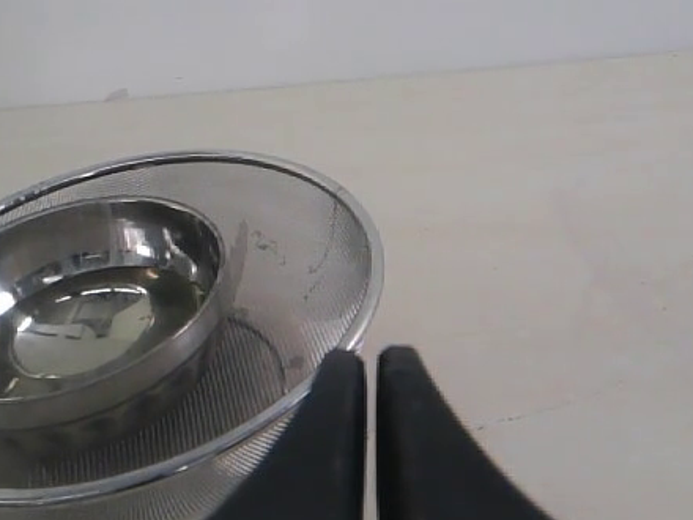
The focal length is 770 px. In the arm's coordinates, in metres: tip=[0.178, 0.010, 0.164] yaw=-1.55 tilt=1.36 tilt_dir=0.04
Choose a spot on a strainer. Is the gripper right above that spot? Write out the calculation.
Strainer: at (307, 282)
Where the gripper would land: below the picture
Gap right in the picture ≈ -0.045 m
Gap up in the picture ≈ 0.231 m
Picture right, in the arm's axes = (cos(yaw), sin(yaw)) = (cos(-1.55), sin(-1.55)) = (0.021, -1.000)
Picture up, in the arm's axes = (-sin(yaw), cos(yaw)) = (1.000, 0.021)
Move = gap right × picture right + gap up × picture up = -0.045 × (0.021, -1.000) + 0.231 × (1.000, 0.021) = (0.230, 0.050) m
New position = tip + move = (0.178, 0.010) + (0.230, 0.050) = (0.408, 0.060) m
Length of the move = √(0.230² + 0.050²) = 0.235 m
Lined up (within 0.02 m)? 0.235 ≥ 0.02, so no
